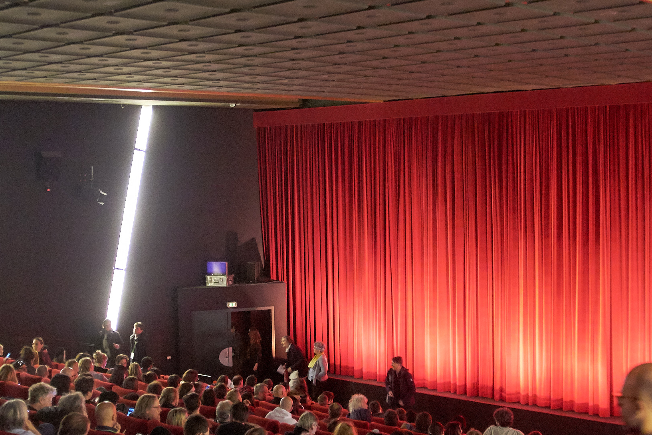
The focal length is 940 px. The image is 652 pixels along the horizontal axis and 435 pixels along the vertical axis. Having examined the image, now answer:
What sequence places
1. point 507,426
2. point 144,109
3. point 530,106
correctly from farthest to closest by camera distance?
point 144,109 > point 530,106 > point 507,426

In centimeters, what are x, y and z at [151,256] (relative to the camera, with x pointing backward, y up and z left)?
(-1629, -68, 307)

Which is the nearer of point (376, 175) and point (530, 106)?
point (530, 106)

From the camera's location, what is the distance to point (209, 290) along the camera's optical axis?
54.3 ft

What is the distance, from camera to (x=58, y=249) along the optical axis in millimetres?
15248

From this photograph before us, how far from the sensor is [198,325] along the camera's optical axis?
16200 millimetres

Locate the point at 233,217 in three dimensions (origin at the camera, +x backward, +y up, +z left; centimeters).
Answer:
(-1751, 0, 174)

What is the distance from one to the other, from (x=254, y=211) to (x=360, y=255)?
2436mm

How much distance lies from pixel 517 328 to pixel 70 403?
29.6 ft

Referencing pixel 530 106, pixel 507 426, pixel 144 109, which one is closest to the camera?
pixel 507 426

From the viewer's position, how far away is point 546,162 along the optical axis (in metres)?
14.3

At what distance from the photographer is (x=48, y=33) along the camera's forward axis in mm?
8249

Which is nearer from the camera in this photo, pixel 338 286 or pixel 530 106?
pixel 530 106

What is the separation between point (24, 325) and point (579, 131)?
30.0 feet

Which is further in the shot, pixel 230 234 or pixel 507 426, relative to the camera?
pixel 230 234

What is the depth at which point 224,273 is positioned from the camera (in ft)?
55.6

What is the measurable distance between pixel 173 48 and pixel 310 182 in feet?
26.8

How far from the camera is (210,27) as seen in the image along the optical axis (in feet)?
26.5

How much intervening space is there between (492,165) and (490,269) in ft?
5.38

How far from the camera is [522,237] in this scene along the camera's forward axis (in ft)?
48.0

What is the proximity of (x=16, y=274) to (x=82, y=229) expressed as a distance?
1.38 metres

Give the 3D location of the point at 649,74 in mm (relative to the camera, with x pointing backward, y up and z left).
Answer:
(-11912, 1779, -4018)

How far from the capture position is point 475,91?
13843mm
